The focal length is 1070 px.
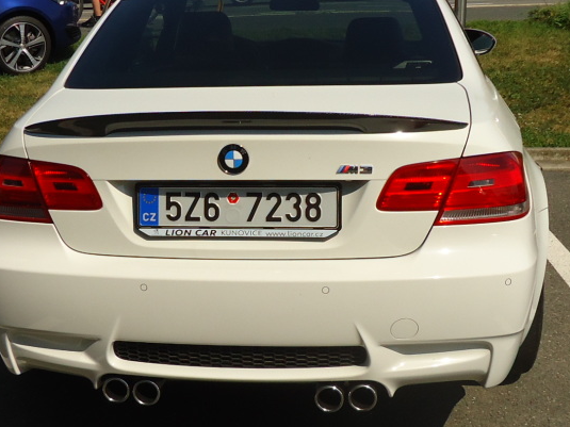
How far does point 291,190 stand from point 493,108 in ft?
2.71

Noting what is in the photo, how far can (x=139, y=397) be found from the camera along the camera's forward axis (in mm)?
3254

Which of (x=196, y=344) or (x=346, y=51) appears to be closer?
(x=196, y=344)

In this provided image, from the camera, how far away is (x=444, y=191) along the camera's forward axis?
10.2ft

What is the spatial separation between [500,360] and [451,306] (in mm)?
278

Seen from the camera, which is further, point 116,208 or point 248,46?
point 248,46

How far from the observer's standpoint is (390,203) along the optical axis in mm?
3090

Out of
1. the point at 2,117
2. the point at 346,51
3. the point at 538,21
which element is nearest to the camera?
the point at 346,51

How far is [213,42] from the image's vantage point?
3.88 metres

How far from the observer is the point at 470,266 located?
3.12 metres

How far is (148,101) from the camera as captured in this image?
3.32 metres

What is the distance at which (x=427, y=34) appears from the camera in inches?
154

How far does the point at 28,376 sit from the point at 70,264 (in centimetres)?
124

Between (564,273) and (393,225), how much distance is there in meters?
2.76

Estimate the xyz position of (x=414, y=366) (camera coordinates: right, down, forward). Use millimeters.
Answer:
(380, 452, 3169)

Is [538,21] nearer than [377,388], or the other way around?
[377,388]

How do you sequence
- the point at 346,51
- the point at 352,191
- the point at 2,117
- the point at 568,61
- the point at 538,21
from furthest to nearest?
the point at 538,21
the point at 568,61
the point at 2,117
the point at 346,51
the point at 352,191

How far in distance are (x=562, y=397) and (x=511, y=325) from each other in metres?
1.00

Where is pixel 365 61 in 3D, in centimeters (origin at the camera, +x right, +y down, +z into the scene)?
(27, -52, 367)

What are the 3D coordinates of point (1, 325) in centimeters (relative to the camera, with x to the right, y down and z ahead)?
(-90, 35, 333)

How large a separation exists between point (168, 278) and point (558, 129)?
6.66 meters

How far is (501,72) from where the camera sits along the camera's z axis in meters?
11.0

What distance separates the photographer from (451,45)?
3843 millimetres
